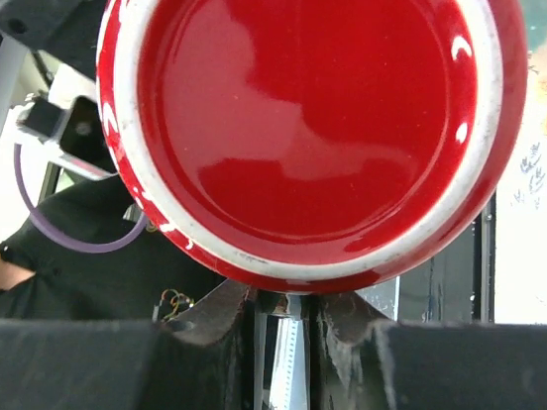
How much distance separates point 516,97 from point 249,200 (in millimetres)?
58

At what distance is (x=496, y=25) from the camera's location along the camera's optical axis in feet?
0.23

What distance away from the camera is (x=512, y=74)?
0.07 metres

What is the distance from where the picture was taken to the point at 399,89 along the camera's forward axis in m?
0.08

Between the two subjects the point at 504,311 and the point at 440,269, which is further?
the point at 440,269

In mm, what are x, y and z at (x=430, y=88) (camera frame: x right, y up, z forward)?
(33, 24, 80)

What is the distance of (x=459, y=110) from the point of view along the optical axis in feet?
0.25

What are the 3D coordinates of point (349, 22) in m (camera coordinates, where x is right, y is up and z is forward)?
(0.016, 0.038, 0.080)

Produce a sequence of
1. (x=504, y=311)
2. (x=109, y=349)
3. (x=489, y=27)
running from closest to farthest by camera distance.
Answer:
1. (x=109, y=349)
2. (x=489, y=27)
3. (x=504, y=311)

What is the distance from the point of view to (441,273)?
42.9cm

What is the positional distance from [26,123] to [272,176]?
20.7cm

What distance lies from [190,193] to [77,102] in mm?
201

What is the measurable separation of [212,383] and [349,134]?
0.182 ft

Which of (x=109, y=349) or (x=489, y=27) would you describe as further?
(x=489, y=27)

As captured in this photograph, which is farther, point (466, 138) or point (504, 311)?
point (504, 311)

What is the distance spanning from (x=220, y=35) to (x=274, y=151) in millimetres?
27

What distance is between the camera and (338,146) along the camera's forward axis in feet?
0.27

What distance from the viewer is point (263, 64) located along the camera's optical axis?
0.08 m

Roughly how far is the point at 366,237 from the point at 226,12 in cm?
5.5

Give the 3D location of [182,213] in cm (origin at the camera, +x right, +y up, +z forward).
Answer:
(-1.9, -0.2, 8.1)

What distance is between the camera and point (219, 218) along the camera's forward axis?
0.08 meters

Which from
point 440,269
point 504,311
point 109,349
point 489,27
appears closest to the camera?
point 109,349

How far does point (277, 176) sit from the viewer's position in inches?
3.31
